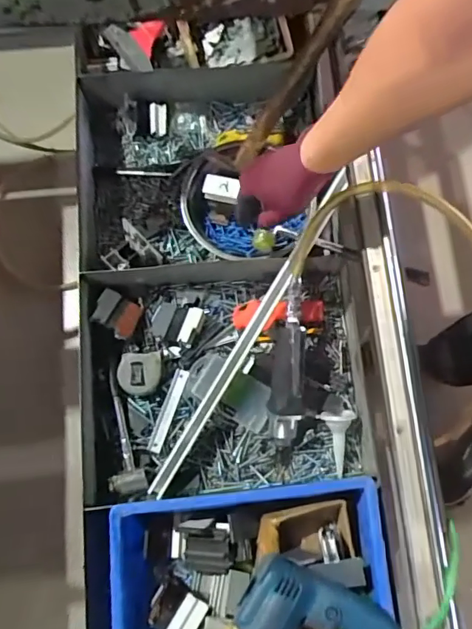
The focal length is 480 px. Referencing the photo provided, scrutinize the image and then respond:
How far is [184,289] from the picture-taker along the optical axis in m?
0.783

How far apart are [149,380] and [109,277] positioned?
172 millimetres

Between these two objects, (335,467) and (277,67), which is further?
(277,67)

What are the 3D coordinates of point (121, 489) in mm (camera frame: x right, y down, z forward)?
(-166, 254, 683)

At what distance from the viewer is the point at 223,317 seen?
0.768m

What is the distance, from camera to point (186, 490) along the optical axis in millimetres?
697

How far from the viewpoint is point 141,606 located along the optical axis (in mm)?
645

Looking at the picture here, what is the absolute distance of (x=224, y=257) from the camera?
0.738 m

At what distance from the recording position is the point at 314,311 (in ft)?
2.451

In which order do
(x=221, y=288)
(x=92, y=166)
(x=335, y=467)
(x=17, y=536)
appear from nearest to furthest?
(x=335, y=467)
(x=221, y=288)
(x=92, y=166)
(x=17, y=536)

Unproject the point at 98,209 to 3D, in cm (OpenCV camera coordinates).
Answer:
(-23.1, -17.5, 84.7)

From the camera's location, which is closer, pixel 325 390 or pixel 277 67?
pixel 325 390

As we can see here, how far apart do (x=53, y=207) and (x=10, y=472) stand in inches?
29.66

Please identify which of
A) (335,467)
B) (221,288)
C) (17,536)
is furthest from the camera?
(17,536)

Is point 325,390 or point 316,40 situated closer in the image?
point 316,40

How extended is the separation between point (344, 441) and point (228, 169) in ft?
1.503

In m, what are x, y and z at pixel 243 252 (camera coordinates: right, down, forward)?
(0.014, -0.095, 0.769)

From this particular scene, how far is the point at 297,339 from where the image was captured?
67.6 cm

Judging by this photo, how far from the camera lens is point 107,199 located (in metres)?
0.852

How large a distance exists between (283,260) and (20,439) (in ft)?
3.519

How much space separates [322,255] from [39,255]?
1008 millimetres

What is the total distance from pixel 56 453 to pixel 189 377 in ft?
2.159

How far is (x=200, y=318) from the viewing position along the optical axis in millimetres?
743
